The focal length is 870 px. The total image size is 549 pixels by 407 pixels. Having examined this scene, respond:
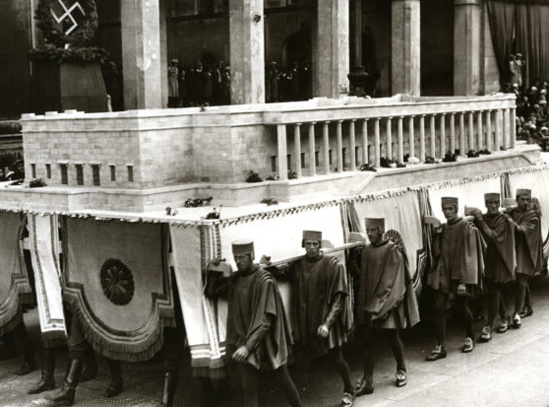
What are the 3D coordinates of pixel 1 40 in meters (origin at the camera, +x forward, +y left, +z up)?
(19.78, 6.24, 3.71)

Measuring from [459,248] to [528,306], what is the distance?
2712 millimetres

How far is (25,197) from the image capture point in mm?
10718

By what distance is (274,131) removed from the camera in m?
11.2

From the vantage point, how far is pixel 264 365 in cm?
802

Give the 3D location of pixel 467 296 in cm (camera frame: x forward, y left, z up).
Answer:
(1075, -238, -114)

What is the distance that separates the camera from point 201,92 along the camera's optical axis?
3280 centimetres

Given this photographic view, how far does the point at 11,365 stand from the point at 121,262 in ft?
9.19

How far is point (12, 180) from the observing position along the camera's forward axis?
41.3ft

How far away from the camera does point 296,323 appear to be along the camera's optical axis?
8.91 metres

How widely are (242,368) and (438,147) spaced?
24.2ft

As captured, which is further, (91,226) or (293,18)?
(293,18)

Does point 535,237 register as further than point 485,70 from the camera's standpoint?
No

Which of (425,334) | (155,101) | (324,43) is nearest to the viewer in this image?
(425,334)

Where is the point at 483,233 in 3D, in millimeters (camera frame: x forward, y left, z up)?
(11350, -2721, -384)

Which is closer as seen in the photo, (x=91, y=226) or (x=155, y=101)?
(x=91, y=226)

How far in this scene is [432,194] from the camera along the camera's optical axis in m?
11.8

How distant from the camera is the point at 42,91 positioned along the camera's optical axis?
707 inches

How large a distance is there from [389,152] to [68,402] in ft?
20.0

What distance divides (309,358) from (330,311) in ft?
5.87

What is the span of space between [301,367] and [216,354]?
2.35m

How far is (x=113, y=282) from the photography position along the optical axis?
943cm

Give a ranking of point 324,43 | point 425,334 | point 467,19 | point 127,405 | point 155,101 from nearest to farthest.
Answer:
point 127,405
point 425,334
point 155,101
point 324,43
point 467,19
